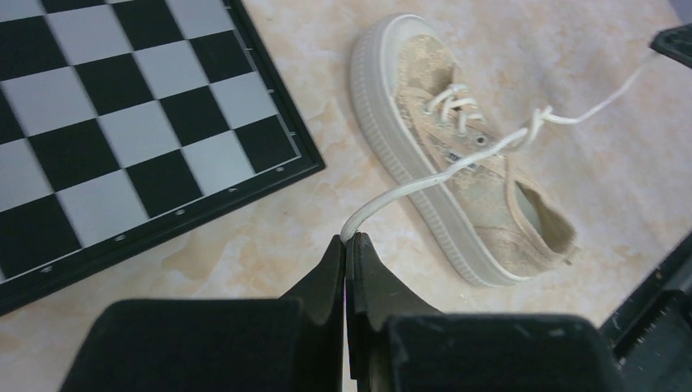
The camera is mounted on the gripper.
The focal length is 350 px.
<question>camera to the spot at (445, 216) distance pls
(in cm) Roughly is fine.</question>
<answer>28 centimetres.</answer>
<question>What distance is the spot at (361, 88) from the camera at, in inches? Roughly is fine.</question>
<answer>11 inches.</answer>
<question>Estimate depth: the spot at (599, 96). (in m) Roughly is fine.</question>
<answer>0.44 metres.</answer>
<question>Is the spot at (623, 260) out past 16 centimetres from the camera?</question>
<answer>Yes.</answer>
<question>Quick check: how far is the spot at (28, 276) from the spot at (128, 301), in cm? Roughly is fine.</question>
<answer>22 centimetres.</answer>
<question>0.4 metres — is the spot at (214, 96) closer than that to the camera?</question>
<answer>Yes.</answer>
